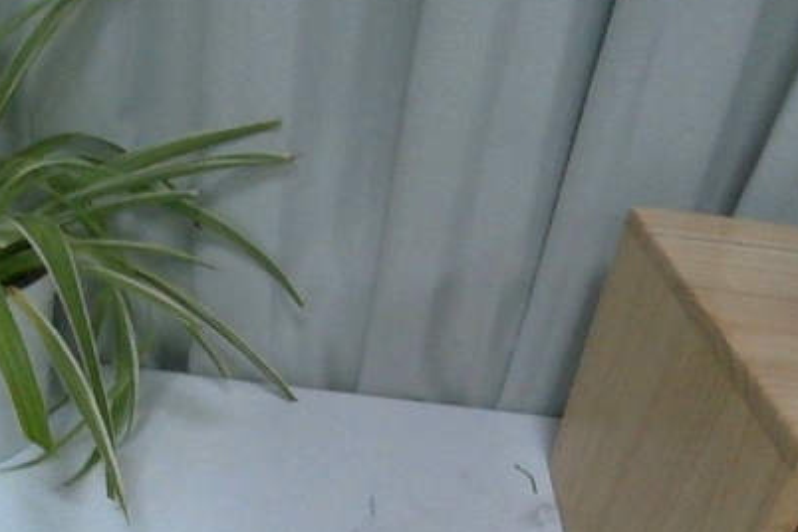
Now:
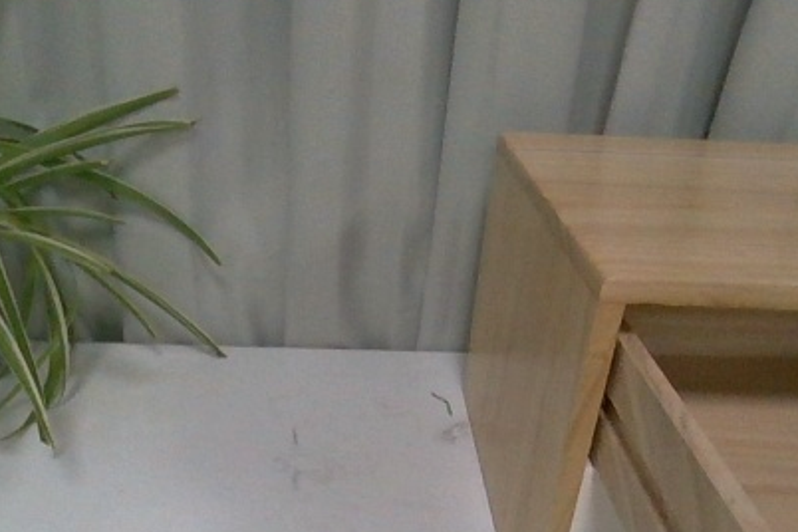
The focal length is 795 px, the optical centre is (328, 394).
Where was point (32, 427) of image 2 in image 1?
[95, 473]
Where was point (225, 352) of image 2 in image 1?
[295, 395]
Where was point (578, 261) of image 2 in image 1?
[761, 408]
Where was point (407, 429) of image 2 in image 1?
[490, 506]
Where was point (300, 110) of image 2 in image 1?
[412, 156]
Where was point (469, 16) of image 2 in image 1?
[614, 77]
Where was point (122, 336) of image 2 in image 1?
[187, 366]
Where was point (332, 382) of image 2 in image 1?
[408, 439]
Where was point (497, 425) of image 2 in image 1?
[601, 529]
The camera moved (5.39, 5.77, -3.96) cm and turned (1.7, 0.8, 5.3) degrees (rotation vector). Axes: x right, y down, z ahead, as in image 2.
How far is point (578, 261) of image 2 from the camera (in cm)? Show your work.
Match in image 1: (761, 408)
Lens distortion: small
Corrected for the turn = (761, 408) rotated by (-1.7, -0.8, -5.3) degrees = (747, 392)
Parallax in x = 747 - 578 = 169 px
Pixels from centre = 747 - 328 = 419 px
Depth = (focal length · move right - pixels from centre · move ahead) / parallax = (795 · 5.39 - 419 · (-3.96)) / 169 = (4285.05 - (-1659.24)) / 169 = 5944.29 / 169 = 35.2 cm
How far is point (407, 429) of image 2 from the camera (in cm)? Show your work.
Match in image 1: (490, 506)
Lens distortion: small
Corrected for the turn = (490, 506) rotated by (-1.7, -0.8, -5.3) degrees = (490, 515)
Parallax in y = 515 - 429 = 86 px
Pixels from centre = 515 - 394 = 121 px
Depth = (focal length · move down - pixels from centre · move ahead) / parallax = (795 · 5.77 - 121 · (-3.96)) / 86 = (4587.15 - (-479.16)) / 86 = 5066.31 / 86 = 58.9 cm
